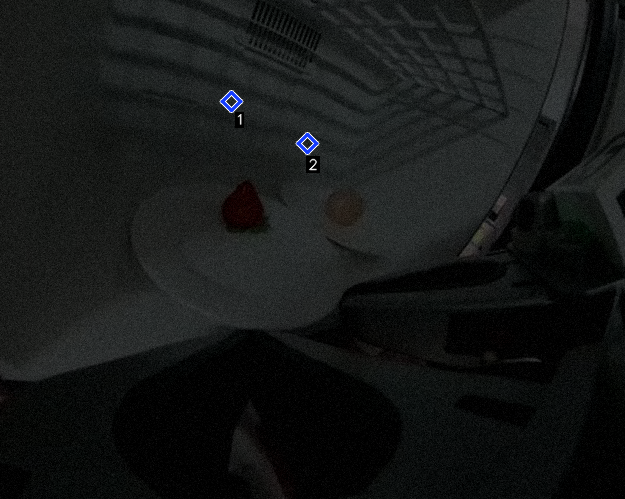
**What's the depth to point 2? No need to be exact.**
The camera is 12 inches from point 2.

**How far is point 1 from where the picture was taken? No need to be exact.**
I'd say 8 inches.

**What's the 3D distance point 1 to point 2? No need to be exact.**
I get 5 inches.

